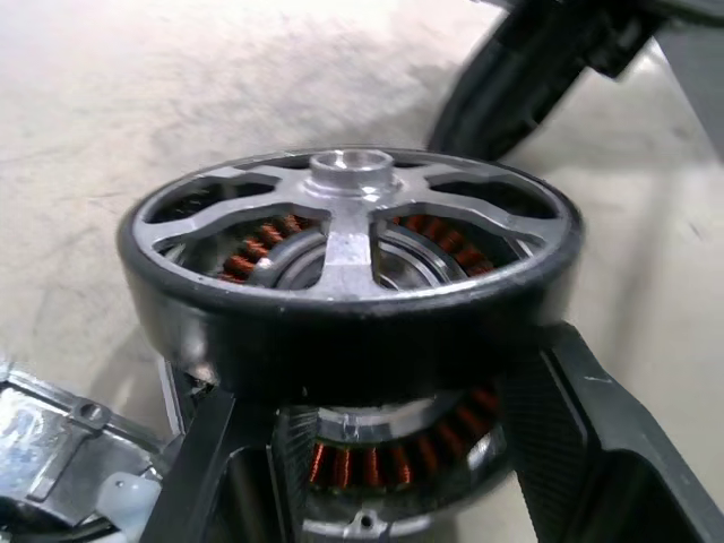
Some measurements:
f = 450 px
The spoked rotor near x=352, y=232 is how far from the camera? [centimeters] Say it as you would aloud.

seven centimetres

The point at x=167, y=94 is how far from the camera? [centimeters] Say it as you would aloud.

twenty centimetres

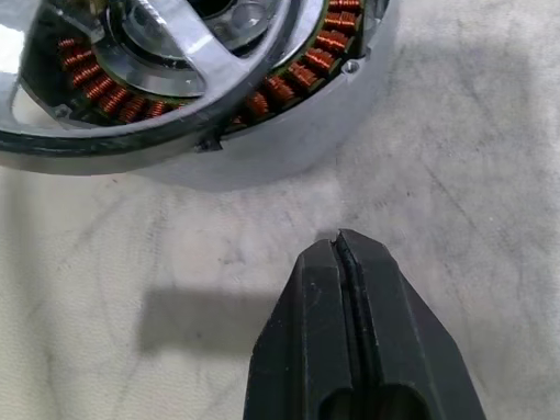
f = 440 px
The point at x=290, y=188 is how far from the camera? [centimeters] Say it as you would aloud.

eleven centimetres

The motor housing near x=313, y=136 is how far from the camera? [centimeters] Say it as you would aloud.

ten centimetres

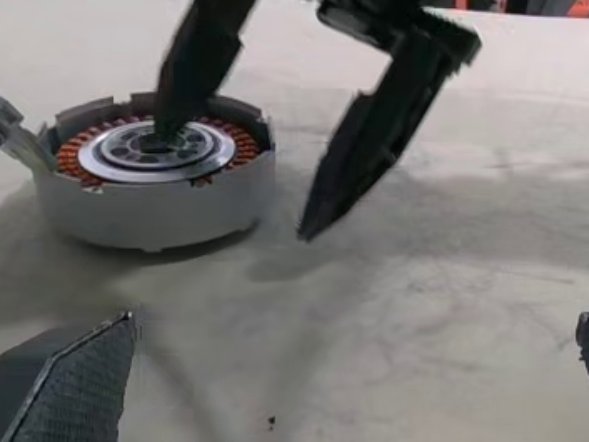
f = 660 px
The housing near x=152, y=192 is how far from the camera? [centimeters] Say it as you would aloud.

twenty-three centimetres

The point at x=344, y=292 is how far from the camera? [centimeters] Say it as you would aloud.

twenty-two centimetres

